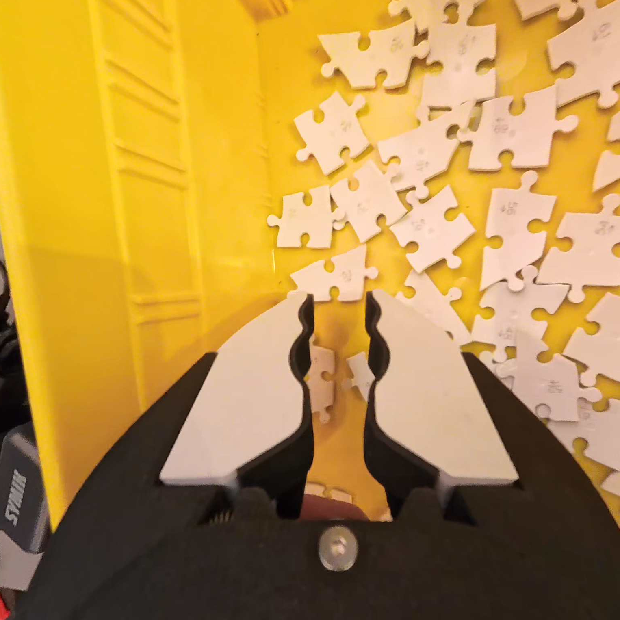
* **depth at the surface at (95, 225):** 99 mm
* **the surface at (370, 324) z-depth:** 117 mm
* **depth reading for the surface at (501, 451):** 62 mm
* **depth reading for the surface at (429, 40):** 126 mm
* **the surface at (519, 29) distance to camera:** 117 mm
